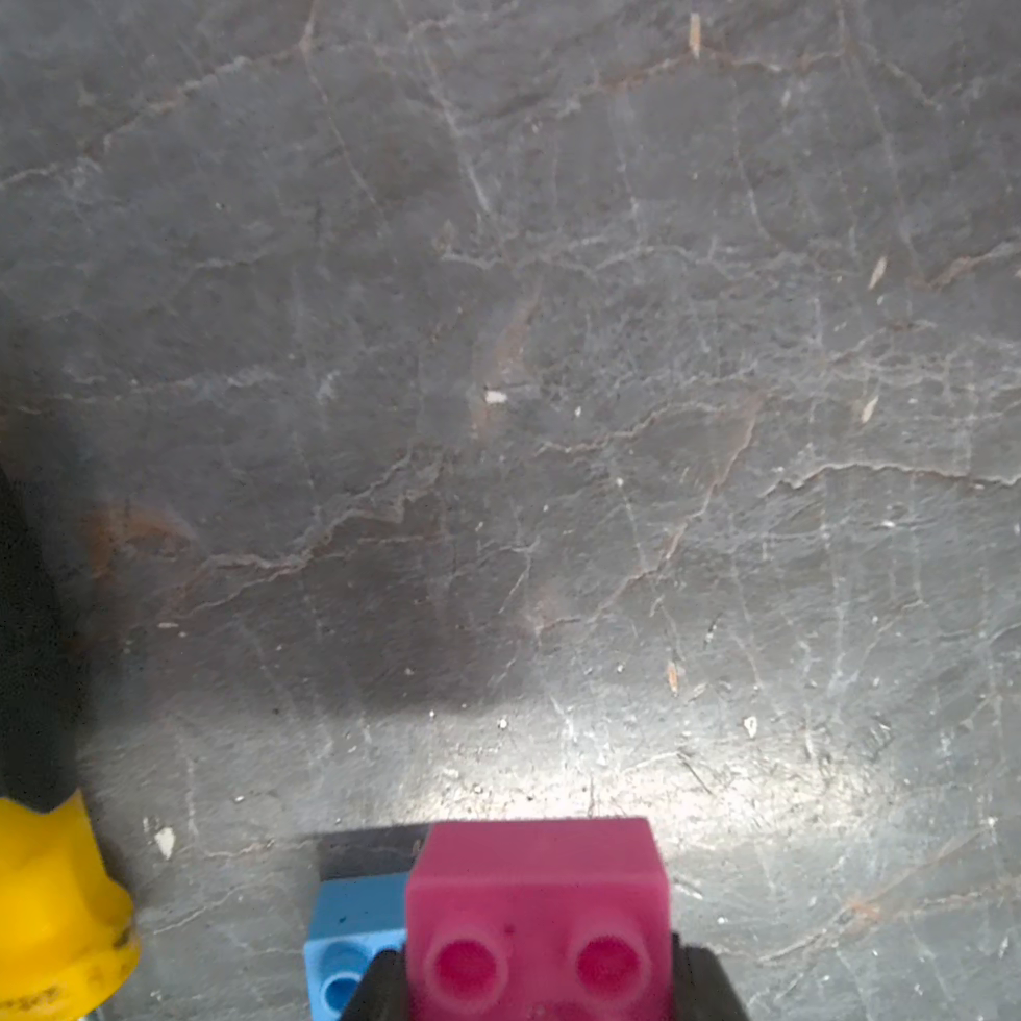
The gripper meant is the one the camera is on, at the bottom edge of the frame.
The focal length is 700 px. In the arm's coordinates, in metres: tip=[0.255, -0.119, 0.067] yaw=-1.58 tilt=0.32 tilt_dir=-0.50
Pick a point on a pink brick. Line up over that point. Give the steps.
Pink brick: pixel (536, 902)
Going straight down, the gripper lands at: (534, 1002)
Gap right in the image: about -0.001 m
Gap up in the image: about 0.020 m
Image right, in the arm's axes = (cos(yaw), sin(yaw)) = (cos(-1.58), sin(-1.58)) = (-0.009, -1.000)
Image up, in the arm's axes = (-sin(yaw), cos(yaw)) = (1.000, -0.009)
Move = gap right * image right + gap up * image up = -0.001 * (-0.009, -1.000) + 0.020 * (1.000, -0.009) = (0.020, 0.001) m
Target = tip + move = (0.255, -0.119) + (0.020, 0.001) = (0.275, -0.118) m
Length of the move = sqrt(0.020^2 + 0.001^2) = 0.02002 m
Lined up to begin with (within 0.02 m)? 0.02002 >= 0.02, so no
